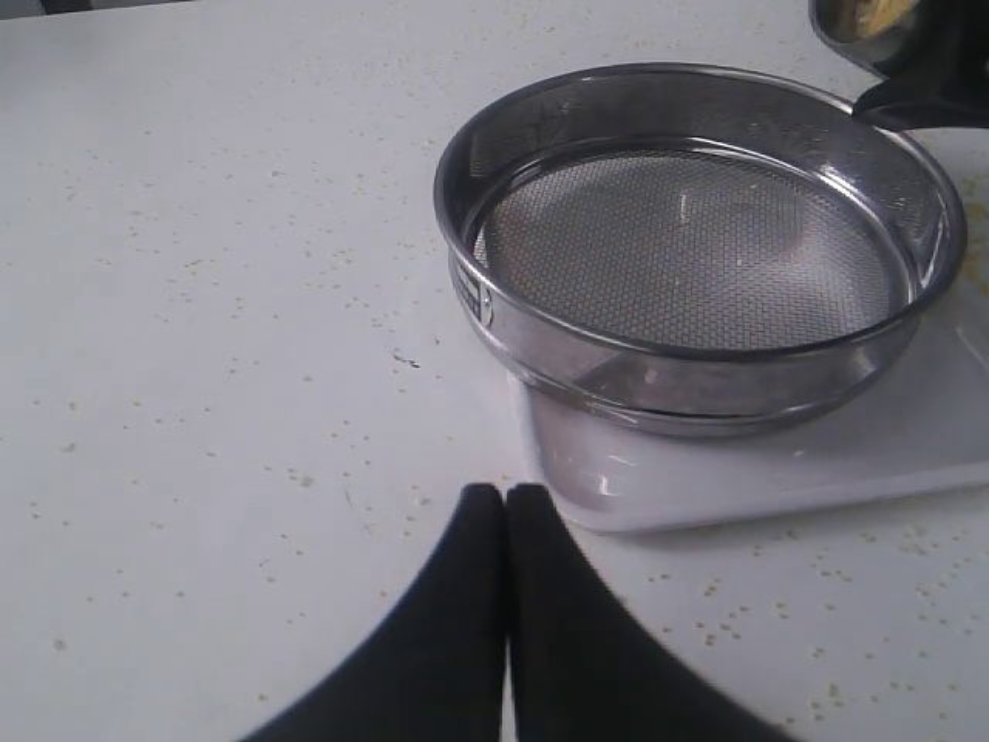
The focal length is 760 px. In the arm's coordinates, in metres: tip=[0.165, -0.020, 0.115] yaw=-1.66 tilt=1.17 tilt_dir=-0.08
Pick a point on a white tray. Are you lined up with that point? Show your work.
White tray: pixel (742, 472)
Where the gripper would land if lowered straight down: below the picture
Gap right in the picture ≈ 0.086 m
Gap up in the picture ≈ 0.102 m
Picture right, in the arm's axes = (cos(yaw), sin(yaw)) = (cos(-1.66), sin(-1.66)) = (-0.089, -0.996)
Picture up, in the arm's axes = (-sin(yaw), cos(yaw)) = (0.996, -0.089)
Move = gap right × picture right + gap up × picture up = 0.086 × (-0.089, -0.996) + 0.102 × (0.996, -0.089) = (0.094, -0.095) m
Target = tip + move = (0.165, -0.020) + (0.094, -0.095) = (0.259, -0.115) m
Distance to move = √(0.094² + (-0.095)²) = 0.134 m
Lined up (within 0.02 m)? 0.134 ≥ 0.02, so no
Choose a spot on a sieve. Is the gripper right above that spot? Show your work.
Sieve: pixel (696, 249)
Where the gripper would land if lowered straight down: below the picture
Gap right in the picture ≈ 0.089 m
Gap up in the picture ≈ 0.216 m
Picture right, in the arm's axes = (cos(yaw), sin(yaw)) = (cos(-1.66), sin(-1.66)) = (-0.089, -0.996)
Picture up, in the arm's axes = (-sin(yaw), cos(yaw)) = (0.996, -0.089)
Move = gap right × picture right + gap up × picture up = 0.089 × (-0.089, -0.996) + 0.216 × (0.996, -0.089) = (0.207, -0.108) m
Target = tip + move = (0.165, -0.020) + (0.207, -0.108) = (0.372, -0.128) m
Distance to move = √(0.207² + (-0.108)²) = 0.233 m
Lined up (within 0.02 m)? 0.233 ≥ 0.02, so no
